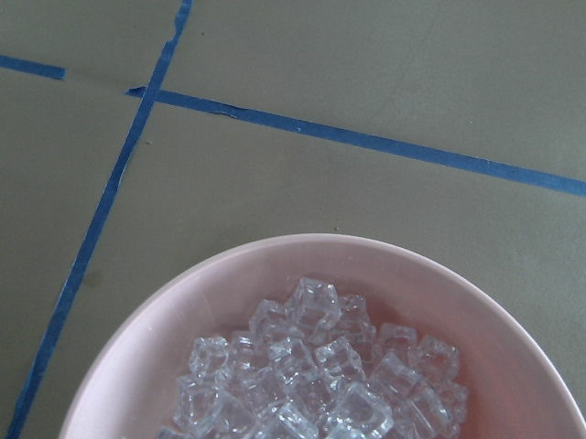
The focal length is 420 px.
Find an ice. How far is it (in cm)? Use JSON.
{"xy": [339, 360], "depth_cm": 21.5}
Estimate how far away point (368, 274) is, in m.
0.20
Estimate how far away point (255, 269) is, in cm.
19.4
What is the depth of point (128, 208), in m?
0.29
